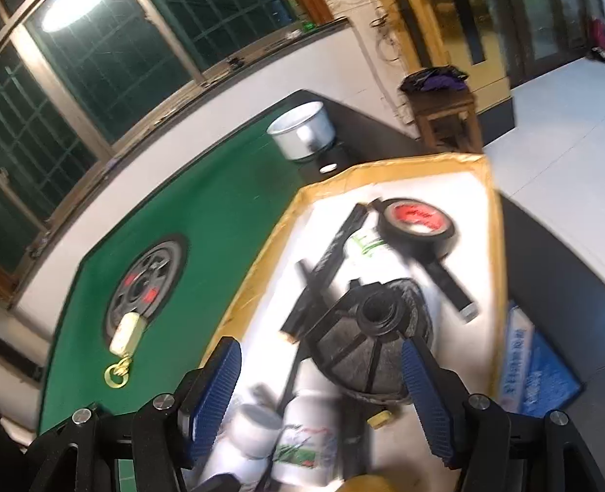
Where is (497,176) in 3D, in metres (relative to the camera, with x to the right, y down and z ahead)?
(0.948, -0.359, 1.219)

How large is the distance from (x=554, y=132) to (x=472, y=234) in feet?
5.900

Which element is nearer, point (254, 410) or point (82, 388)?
point (254, 410)

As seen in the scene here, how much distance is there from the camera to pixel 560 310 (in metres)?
0.144

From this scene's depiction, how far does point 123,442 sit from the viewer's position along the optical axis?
0.061 metres

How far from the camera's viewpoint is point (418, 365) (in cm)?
9.3

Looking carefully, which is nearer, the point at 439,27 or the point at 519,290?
the point at 519,290

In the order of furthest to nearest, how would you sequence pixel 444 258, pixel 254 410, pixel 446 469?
pixel 444 258
pixel 254 410
pixel 446 469

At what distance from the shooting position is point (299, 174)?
427mm

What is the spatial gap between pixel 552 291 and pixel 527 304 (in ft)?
0.080

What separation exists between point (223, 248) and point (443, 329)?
0.304 meters

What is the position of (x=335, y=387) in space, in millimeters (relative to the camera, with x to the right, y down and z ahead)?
(19, 84, 163)

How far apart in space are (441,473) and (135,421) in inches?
6.04

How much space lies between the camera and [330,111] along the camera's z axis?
530 mm

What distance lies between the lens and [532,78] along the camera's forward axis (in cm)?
165.8

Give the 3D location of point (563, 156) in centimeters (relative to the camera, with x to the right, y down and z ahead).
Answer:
(136.0, -51.2, 107.8)

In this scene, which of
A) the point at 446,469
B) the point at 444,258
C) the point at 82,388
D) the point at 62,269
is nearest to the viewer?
the point at 446,469

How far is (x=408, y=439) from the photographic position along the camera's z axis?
13.9 cm

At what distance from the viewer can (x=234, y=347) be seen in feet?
0.359

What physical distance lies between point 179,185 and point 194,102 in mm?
788

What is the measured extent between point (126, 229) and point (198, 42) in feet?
3.755

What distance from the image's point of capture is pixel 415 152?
1.074ft

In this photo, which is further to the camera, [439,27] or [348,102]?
[348,102]
